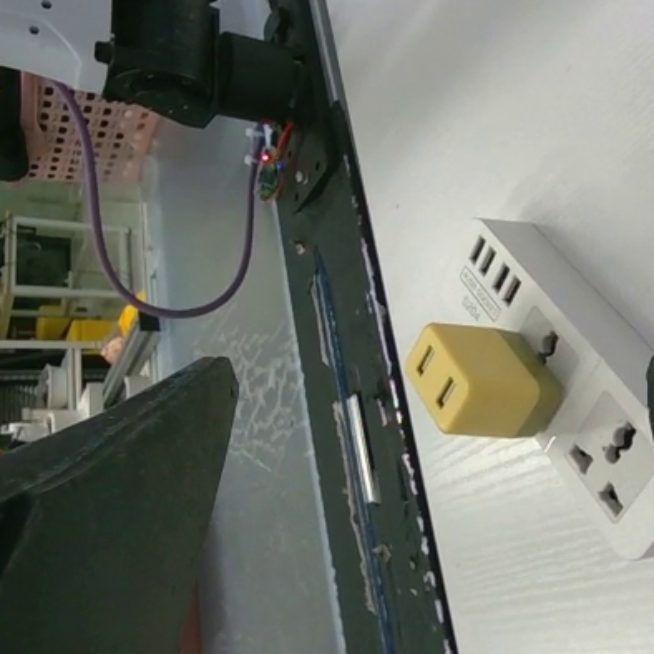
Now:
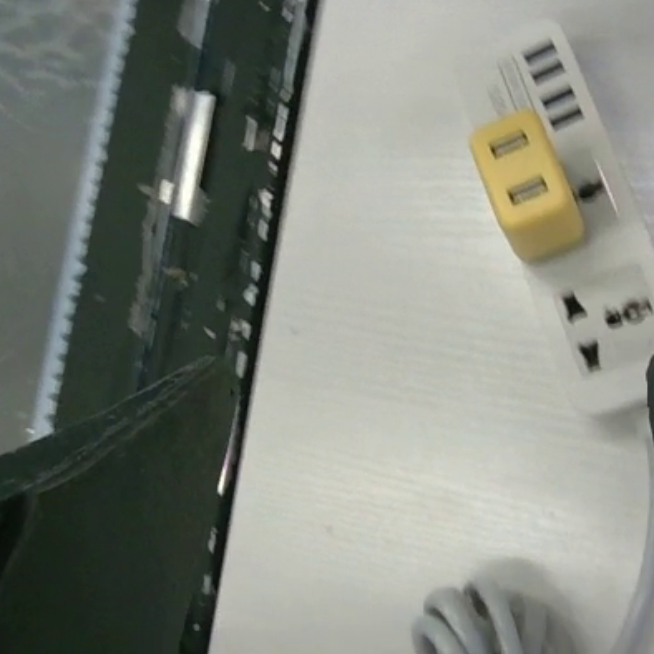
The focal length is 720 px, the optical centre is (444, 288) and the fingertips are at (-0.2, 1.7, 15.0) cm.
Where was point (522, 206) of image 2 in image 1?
[447, 406]
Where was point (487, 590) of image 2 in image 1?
out of view
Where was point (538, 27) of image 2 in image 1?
[473, 229]
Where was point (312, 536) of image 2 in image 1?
out of view
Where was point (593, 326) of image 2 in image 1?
[601, 469]
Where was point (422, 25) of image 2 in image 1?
[438, 265]
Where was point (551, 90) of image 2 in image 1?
[496, 274]
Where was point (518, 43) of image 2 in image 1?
[467, 252]
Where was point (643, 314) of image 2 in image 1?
[629, 437]
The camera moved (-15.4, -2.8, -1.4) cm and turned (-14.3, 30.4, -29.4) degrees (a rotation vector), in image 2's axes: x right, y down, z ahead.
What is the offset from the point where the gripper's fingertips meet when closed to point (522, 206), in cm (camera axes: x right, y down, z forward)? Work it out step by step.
In image 1: (447, 406)
Lens distortion: small
With the camera's turn undone = (447, 406) rotated by (14.3, -30.4, 29.4) degrees = (22, 107)
Disparity in x = 22 - 522 = -500 px
Pixels from centre = 22 - 444 = -422 px
Depth = (focal length · move right - pixels from centre · move ahead) / disparity = (720 · (-15.4) - (-422) · (-1.4)) / (-500) = (-11088 - 590.8) / (-500) = -11678.8 / (-500) = 23.4 cm
Right of the camera = (x - centre x) · depth / focal length = (522 - 444) · 23.4 / 720 = 2.5 cm
Down from the camera = (y - centre y) · depth / focal length = (206 - 288) · 23.4 / 720 = -2.7 cm
From the fingertips = (right, down, depth) - fingertips = (2.5, -2.7, 23.4) - (-0.2, 1.7, 15.0) = (2.7, -4.4, 8.4) cm
Between the fingers? no
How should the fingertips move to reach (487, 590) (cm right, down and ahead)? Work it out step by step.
In image 1: out of view, so can't triangulate
Estimated depth ≈ 26.7 cm
Right of the camera = (x - centre x) · depth / focal length = (487 - 444) · 26.7 / 720 = 1.6 cm
Down from the camera = (y - centre y) · depth / focal length = (590 - 288) · 26.7 / 720 = 11.2 cm
From the fingertips = (right, down, depth) - fingertips = (1.6, 11.2, 26.7) - (-0.2, 1.7, 15.0) = (1.8, 9.5, 11.7) cm
Between the fingers? no
